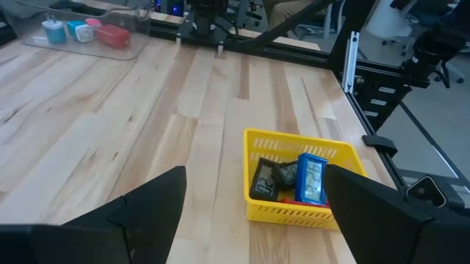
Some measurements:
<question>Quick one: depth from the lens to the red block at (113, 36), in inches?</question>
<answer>19</answer>
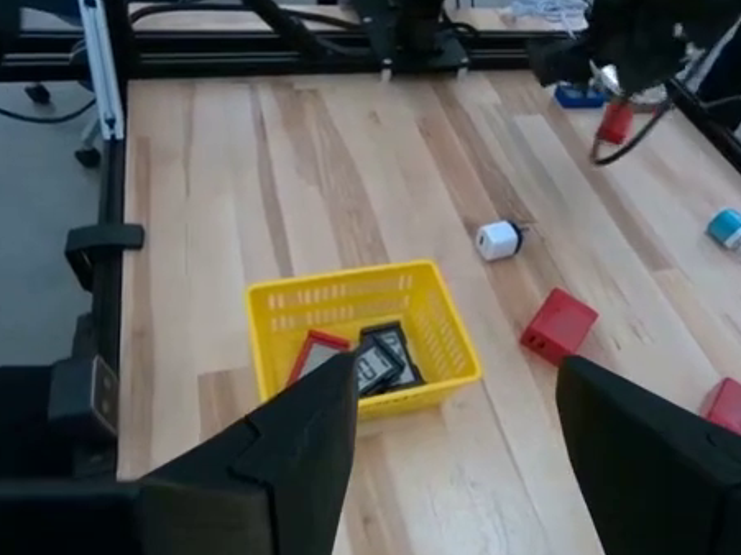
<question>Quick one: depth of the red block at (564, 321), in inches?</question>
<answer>18</answer>
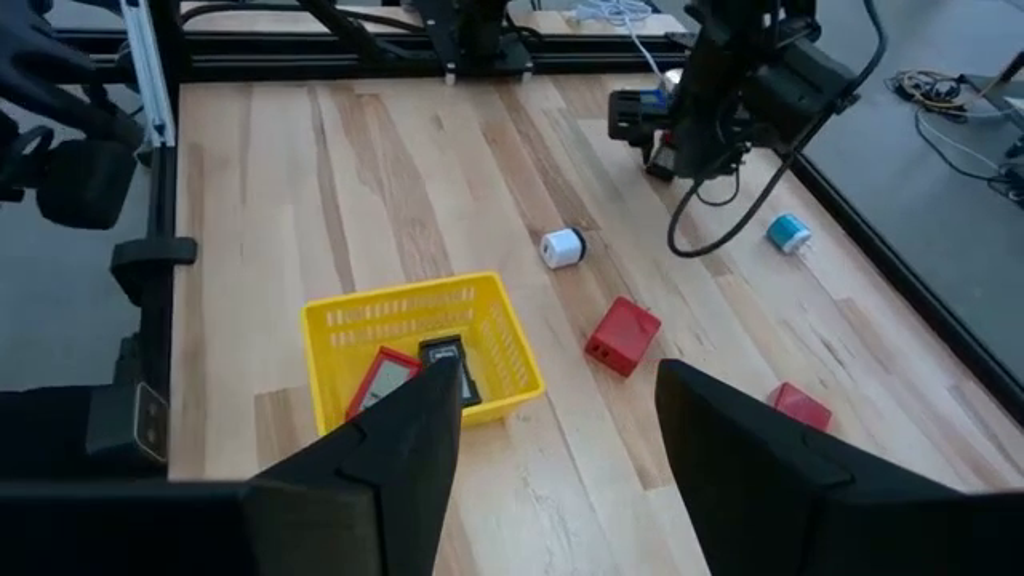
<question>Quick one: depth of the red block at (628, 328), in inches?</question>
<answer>18</answer>
